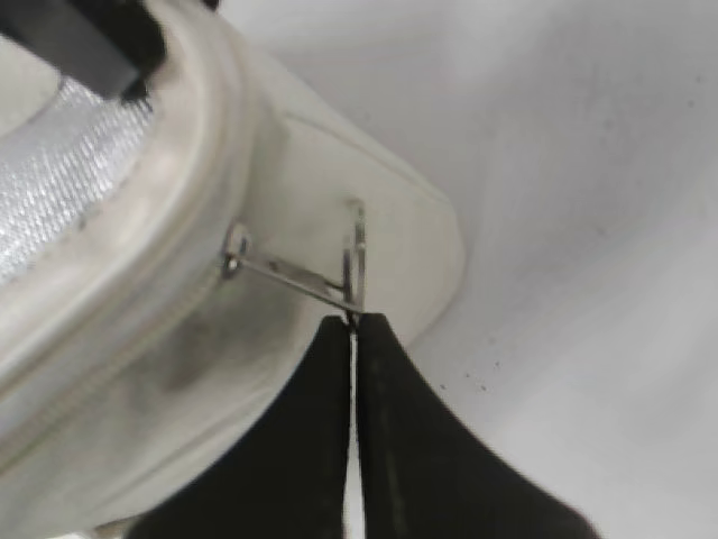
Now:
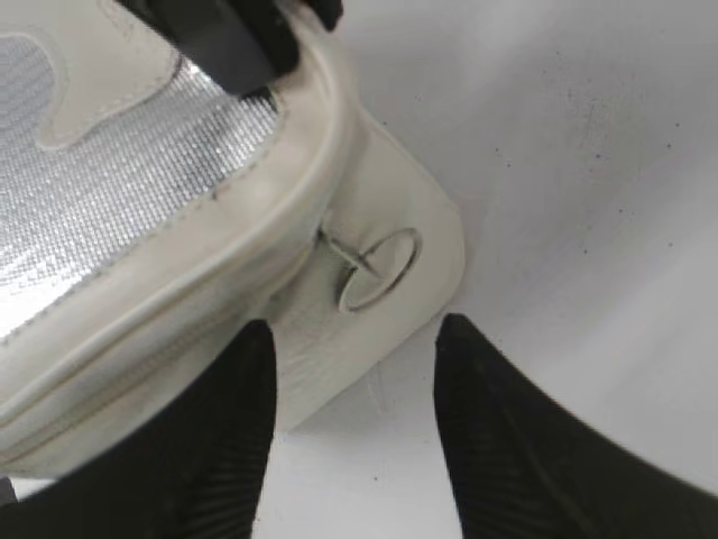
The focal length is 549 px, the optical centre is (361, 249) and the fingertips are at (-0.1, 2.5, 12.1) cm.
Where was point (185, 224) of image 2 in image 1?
[50, 261]
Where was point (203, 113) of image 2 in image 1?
[84, 126]
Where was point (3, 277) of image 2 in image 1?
out of view
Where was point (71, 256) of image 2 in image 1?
out of view
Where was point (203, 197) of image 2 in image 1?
[72, 226]
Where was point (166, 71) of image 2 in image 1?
[52, 83]
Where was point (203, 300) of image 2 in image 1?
[66, 361]
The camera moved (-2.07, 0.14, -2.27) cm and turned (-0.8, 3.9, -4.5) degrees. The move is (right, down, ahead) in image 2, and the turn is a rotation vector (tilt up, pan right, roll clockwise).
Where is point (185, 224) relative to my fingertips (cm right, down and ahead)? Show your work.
In image 1: (50, 261)
Lens distortion: small
Without the rotation = (50, 261) rotated by (0.8, -3.9, 4.5) degrees = (-1, 227)
Parallax in x = -1 - 185 = -186 px
Pixels from centre = -1 - 361 = -362 px
Depth = (focal length * move right - pixels from centre * move ahead) / parallax = (549 * (-2.07) - (-362) * (-2.27)) / (-186) = (-1136.43 - 821.74) / (-186) = -1958.17 / (-186) = 10.5 cm
Right of the camera = (x - centre x) * depth / focal length = (185 - 361) * 10.5 / 549 = -3.4 cm
Down from the camera = (y - centre y) * depth / focal length = (224 - 249) * 10.5 / 549 = -0.5 cm
From the fingertips = (right, down, depth) - fingertips = (-3.4, -0.5, 10.5) - (-0.1, 2.5, 12.1) = (-3.3, -3.0, -1.6) cm
Between the fingers? no
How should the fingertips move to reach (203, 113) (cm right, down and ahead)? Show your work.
In image 1: (84, 126)
Lens distortion: small
Without the rotation = (84, 126) rotated by (0.8, -3.9, 4.5) degrees = (46, 89)
Parallax in x = 46 - 203 = -157 px
Pixels from centre = 46 - 361 = -315 px
Depth = (focal length * move right - pixels from centre * move ahead) / parallax = (549 * (-2.07) - (-315) * (-2.27)) / (-157) = (-1136.43 - 715.05) / (-157) = -1851.48 / (-157) = 11.8 cm
Right of the camera = (x - centre x) * depth / focal length = (203 - 361) * 11.8 / 549 = -3.4 cm
Down from the camera = (y - centre y) * depth / focal length = (113 - 249) * 11.8 / 549 = -2.9 cm
From the fingertips = (right, down, depth) - fingertips = (-3.4, -2.9, 11.8) - (-0.1, 2.5, 12.1) = (-3.3, -5.4, -0.3) cm
Between the fingers? no
